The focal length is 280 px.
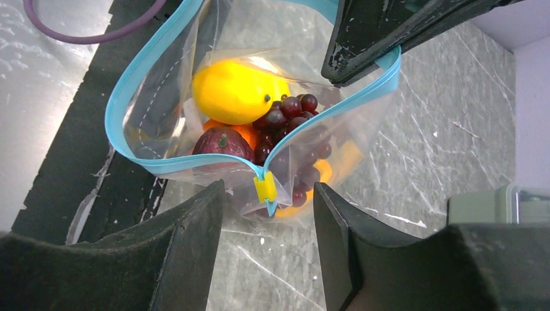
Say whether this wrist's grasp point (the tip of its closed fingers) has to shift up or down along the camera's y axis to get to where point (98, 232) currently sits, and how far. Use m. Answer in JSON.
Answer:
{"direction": "down", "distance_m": 0.063}

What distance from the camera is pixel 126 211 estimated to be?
0.998 feet

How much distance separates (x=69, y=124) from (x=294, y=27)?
0.33 metres

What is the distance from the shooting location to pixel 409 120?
0.52m

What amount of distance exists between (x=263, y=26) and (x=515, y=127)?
65.1 cm

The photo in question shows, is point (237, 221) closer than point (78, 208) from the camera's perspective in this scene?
No

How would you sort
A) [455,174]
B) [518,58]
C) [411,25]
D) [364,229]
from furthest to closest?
[518,58] → [455,174] → [411,25] → [364,229]

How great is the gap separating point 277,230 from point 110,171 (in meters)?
0.21

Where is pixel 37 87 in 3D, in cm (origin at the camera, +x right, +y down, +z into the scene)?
(-25.0, -6.9, 28.7)

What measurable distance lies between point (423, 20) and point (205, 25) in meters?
0.32

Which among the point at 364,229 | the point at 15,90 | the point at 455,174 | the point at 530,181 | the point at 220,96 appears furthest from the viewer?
the point at 530,181

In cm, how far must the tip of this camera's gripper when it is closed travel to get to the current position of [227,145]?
10.5

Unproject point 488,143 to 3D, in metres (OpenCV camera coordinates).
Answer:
(0.456, -0.023, 0.610)

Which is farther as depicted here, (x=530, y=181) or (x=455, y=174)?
(x=530, y=181)

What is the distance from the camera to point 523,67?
0.70 m

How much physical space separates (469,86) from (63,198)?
743 mm

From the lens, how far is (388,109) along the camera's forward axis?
1.635ft

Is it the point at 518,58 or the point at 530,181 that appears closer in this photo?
the point at 530,181

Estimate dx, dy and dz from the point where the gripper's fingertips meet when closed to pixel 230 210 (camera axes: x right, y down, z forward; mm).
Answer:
(-56, 52, 204)

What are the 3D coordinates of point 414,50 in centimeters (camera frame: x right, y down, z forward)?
(26.6, -20.6, 55.4)

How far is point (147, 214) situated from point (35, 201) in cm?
10.2

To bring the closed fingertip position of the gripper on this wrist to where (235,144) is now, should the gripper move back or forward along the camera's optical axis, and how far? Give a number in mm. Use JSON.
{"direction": "forward", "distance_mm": 98}

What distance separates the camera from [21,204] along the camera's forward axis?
0.27 metres

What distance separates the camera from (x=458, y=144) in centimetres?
56.5

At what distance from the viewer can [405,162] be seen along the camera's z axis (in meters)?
0.49

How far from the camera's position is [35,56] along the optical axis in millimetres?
290

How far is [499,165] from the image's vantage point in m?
0.62
